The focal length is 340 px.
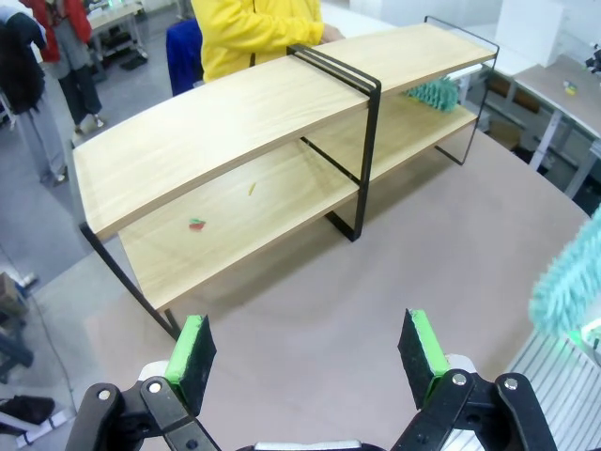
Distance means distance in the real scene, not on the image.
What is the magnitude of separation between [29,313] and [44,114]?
122.8 cm

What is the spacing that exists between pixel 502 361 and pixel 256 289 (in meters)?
0.503

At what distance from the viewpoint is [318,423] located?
49.9 centimetres

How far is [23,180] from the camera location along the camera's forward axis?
2.042 meters

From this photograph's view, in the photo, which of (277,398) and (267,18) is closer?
(277,398)

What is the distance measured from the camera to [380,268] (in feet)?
2.217

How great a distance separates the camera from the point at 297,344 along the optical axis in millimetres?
587

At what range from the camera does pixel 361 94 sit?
457mm

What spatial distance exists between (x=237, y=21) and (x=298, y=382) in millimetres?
772

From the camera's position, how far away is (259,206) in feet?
1.886

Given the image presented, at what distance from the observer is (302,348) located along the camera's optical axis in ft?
1.911

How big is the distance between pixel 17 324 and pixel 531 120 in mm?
3613

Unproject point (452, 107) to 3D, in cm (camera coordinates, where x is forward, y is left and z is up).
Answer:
(73.7, -36.9, 29.9)

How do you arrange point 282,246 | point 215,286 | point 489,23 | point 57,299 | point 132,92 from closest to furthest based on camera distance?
point 215,286 → point 282,246 → point 57,299 → point 489,23 → point 132,92

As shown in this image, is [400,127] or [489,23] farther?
[489,23]

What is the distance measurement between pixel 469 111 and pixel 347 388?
2.270 feet

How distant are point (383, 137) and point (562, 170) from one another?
7.465ft

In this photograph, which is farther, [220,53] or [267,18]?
[220,53]

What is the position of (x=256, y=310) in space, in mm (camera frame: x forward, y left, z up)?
(629, 82, -151)

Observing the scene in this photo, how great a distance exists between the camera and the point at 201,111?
448 millimetres

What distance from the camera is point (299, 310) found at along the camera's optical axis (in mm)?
627

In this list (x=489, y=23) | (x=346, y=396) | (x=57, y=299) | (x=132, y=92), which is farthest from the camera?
(x=132, y=92)

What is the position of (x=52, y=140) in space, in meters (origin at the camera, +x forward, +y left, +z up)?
(1.797, 1.660, 0.602)
